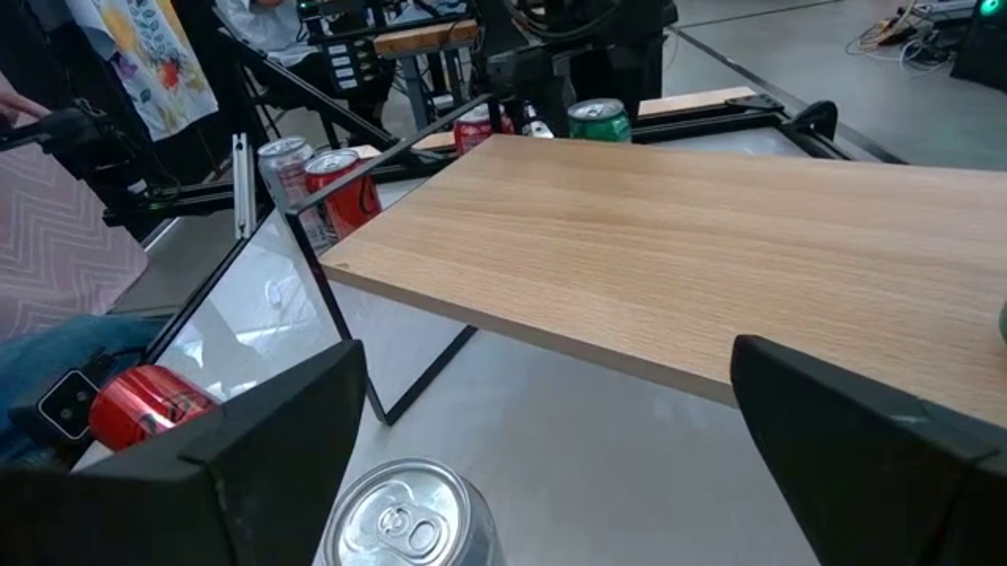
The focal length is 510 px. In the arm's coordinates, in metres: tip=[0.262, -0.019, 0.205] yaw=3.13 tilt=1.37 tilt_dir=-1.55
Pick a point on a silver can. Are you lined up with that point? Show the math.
Silver can: pixel (411, 516)
Going straight down, the gripper lands at: (574, 540)
Error right in the image ≈ -0.056 m
Error up in the image ≈ 0.027 m
Image right, in the arm's axes = (cos(yaw), sin(yaw)) = (cos(3.13), sin(3.13)) = (-1.000, 0.012)
Image up, in the arm's axes = (-sin(yaw), cos(yaw)) = (-0.012, -1.000)
Move = error right × image right + error up × image up = -0.056 × (-1.000, 0.012) + 0.027 × (-0.012, -1.000) = (0.056, -0.028) m
New position = tip + move = (0.262, -0.019) + (0.056, -0.028) = (0.318, -0.047) m
Distance to move = √(0.056² + (-0.028)²) = 0.063 m
Lined up (within 0.02 m)? 0.063 ≥ 0.02, so no
